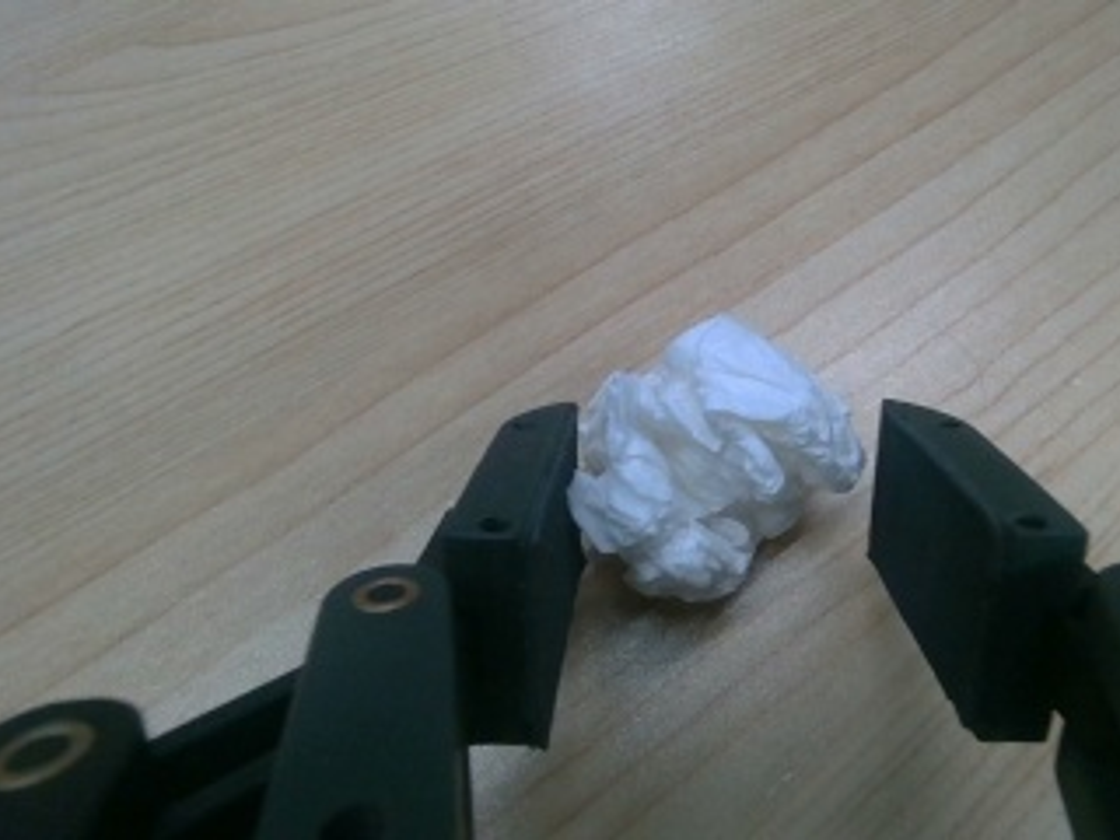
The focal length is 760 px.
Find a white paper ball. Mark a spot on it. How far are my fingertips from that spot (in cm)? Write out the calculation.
Where the fingertips would meet: at (716, 470), depth ~ 11.4 cm
White paper ball: at (712, 456), depth ~ 8.7 cm
Forward = object depth - fingertip depth = 8.7 - 11.4 = -2.7 cm
Right of the fingertips ~ -0.3 cm
Down from the fingertips ~ -0.3 cm
Distance = sqrt(forward**2 + right**2 + down**2) = sqrt((-2.7)**2 + (-0.3)**2 + (-0.3)**2) = 2.7 cm
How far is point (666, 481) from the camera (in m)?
0.084
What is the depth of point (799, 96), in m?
0.153
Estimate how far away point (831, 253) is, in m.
0.137
